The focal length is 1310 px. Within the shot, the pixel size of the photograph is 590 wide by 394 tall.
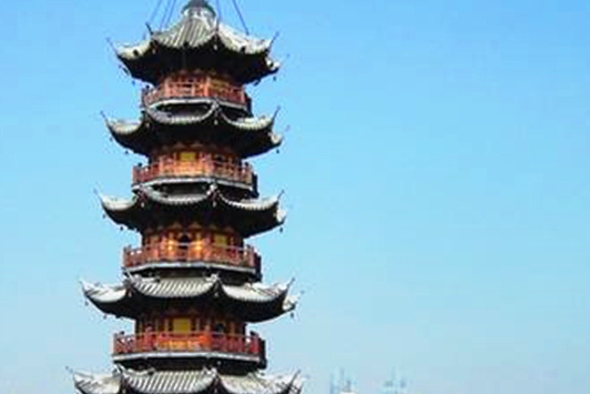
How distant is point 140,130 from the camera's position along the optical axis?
141 ft

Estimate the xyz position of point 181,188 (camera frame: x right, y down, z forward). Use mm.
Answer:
(-3626, -280, 41951)

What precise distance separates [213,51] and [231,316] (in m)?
8.61

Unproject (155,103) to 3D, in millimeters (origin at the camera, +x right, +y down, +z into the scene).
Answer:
(-4488, -2991, 42564)

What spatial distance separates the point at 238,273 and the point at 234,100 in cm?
570

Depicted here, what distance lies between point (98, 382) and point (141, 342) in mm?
1949

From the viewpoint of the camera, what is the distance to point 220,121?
42.0 meters

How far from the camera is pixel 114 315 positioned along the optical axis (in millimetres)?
42835

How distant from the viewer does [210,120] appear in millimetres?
41915

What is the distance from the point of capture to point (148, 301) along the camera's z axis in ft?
134

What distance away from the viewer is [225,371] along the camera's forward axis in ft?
133

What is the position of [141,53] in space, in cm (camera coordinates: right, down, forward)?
(-501, -465, 4314)

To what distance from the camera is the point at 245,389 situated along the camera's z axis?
39.7 m

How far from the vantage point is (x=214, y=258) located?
41.2m

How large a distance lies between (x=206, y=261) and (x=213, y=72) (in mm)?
6364

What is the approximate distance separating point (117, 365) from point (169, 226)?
15.5ft

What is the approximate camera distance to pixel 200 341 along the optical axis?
40000 millimetres

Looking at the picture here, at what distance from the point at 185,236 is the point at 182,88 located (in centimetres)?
482
